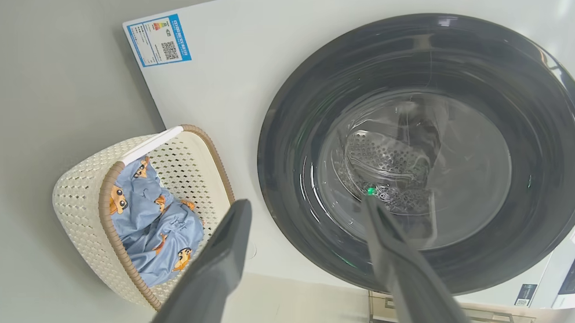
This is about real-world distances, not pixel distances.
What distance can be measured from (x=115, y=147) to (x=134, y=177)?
0.213 feet

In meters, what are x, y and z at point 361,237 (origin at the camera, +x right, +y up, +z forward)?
(0.138, -0.141, 0.523)

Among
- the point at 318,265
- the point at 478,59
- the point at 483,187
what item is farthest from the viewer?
the point at 318,265

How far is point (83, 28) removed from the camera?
0.444 m

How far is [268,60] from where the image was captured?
426 mm

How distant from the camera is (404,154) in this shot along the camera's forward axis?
49.3 cm

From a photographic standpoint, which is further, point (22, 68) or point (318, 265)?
point (318, 265)

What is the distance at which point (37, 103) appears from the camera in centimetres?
38.3

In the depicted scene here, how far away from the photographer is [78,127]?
43.3 cm

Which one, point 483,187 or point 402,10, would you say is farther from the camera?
point 483,187

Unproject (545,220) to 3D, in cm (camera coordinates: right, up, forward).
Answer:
(37.0, -8.4, 38.1)

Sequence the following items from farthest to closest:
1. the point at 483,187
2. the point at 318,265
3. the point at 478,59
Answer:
the point at 318,265 > the point at 483,187 > the point at 478,59

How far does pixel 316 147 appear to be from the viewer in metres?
0.469

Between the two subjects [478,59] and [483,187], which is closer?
[478,59]

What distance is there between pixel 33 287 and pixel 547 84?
684mm

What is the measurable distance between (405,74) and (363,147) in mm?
160

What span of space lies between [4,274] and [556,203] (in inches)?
28.30

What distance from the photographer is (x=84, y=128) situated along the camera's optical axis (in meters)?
0.442

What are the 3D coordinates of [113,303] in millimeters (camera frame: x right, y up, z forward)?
(-288, -235, 467)

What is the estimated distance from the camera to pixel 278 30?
1.316ft

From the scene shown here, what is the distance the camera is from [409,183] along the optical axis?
512mm

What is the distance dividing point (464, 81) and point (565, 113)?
0.121m

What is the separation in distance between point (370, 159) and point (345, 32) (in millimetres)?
233
